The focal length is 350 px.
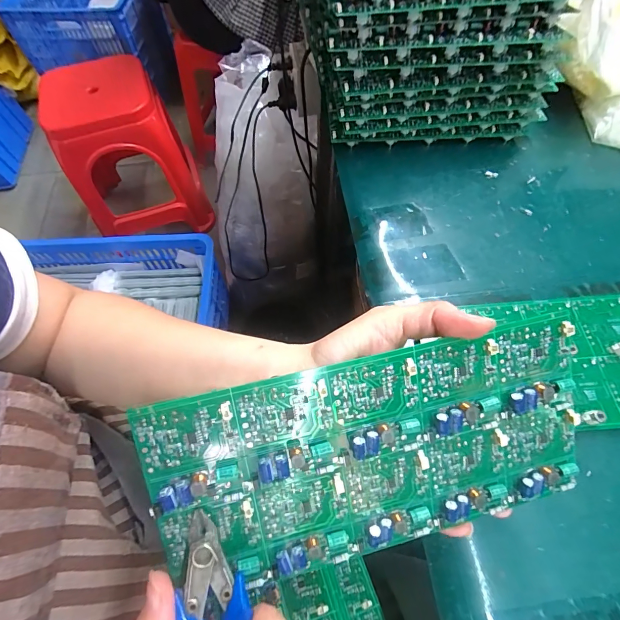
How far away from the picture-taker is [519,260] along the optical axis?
0.337 m

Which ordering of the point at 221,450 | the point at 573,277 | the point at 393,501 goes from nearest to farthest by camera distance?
the point at 221,450 < the point at 393,501 < the point at 573,277

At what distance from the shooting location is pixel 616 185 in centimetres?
37.9

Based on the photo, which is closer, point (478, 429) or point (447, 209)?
point (478, 429)

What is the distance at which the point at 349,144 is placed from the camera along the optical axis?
39.9 cm

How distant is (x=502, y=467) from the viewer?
198mm

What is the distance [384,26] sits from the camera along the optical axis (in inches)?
12.15

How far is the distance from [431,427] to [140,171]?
1570 millimetres

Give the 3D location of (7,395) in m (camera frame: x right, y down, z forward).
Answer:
(-0.139, 0.039, 0.157)

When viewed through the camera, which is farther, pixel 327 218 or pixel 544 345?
pixel 327 218

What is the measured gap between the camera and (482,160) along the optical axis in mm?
395

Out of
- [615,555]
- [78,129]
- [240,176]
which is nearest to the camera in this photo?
[615,555]

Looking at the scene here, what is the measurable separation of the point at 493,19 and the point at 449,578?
0.459 m

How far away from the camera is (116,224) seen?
1057mm

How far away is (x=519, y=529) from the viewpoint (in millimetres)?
244

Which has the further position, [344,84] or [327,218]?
[327,218]

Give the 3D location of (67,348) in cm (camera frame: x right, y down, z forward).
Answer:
(-15.7, 2.5, 22.1)

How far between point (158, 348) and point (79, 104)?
1011 mm

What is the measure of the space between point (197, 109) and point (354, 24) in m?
1.163

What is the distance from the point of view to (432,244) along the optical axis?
34.8 cm

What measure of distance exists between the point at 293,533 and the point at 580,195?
1.382ft

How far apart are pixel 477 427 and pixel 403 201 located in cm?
25.0

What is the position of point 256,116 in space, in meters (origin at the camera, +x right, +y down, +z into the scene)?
(-0.102, -0.368, 0.656)
